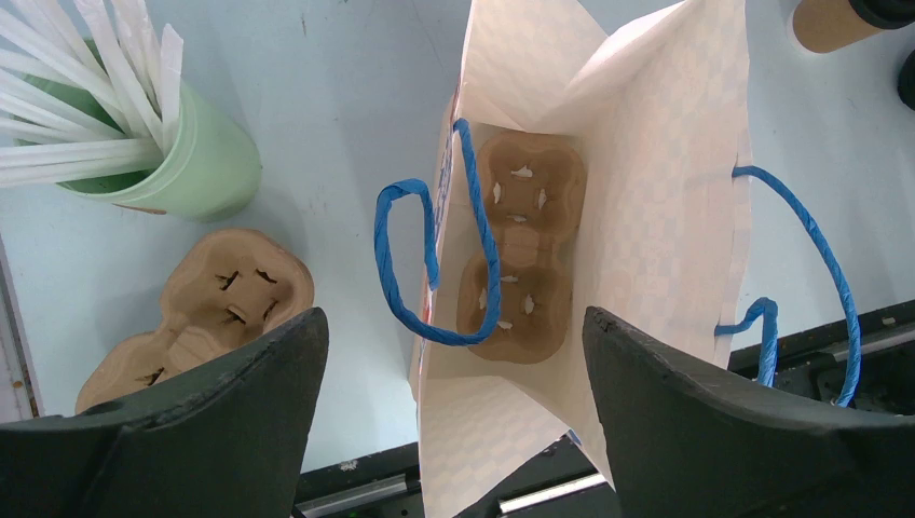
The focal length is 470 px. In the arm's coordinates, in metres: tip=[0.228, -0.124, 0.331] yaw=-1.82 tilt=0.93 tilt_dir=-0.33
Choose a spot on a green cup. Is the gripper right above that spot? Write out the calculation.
Green cup: pixel (201, 186)
Spot straight below the gripper: (426, 293)
Error right in the image ≈ -0.177 m
Error up in the image ≈ 0.086 m
Image right, in the arm's axes = (cos(yaw), sin(yaw)) = (cos(-1.82), sin(-1.82)) = (-0.247, -0.969)
Image up, in the arm's axes = (-sin(yaw), cos(yaw)) = (0.969, -0.247)
Move = error right × image right + error up × image up = -0.177 × (-0.247, -0.969) + 0.086 × (0.969, -0.247) = (0.127, 0.150) m
New position = tip + move = (0.228, -0.124) + (0.127, 0.150) = (0.355, 0.026) m
Distance to move = √(0.127² + 0.150²) = 0.197 m
Lined up (within 0.02 m)? 0.197 ≥ 0.02, so no
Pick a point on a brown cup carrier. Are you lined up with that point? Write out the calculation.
Brown cup carrier: pixel (532, 167)
Spot straight below the gripper: (426, 293)
Error right in the image ≈ 0.107 m
Error up in the image ≈ 0.126 m
Image right, in the arm's axes = (cos(yaw), sin(yaw)) = (cos(-1.82), sin(-1.82)) = (-0.247, -0.969)
Image up, in the arm's axes = (-sin(yaw), cos(yaw)) = (0.969, -0.247)
Move = error right × image right + error up × image up = 0.107 × (-0.247, -0.969) + 0.126 × (0.969, -0.247) = (0.096, -0.135) m
New position = tip + move = (0.228, -0.124) + (0.096, -0.135) = (0.324, -0.259) m
Distance to move = √(0.096² + (-0.135)²) = 0.166 m
Lined up (within 0.02 m)? 0.166 ≥ 0.02, so no
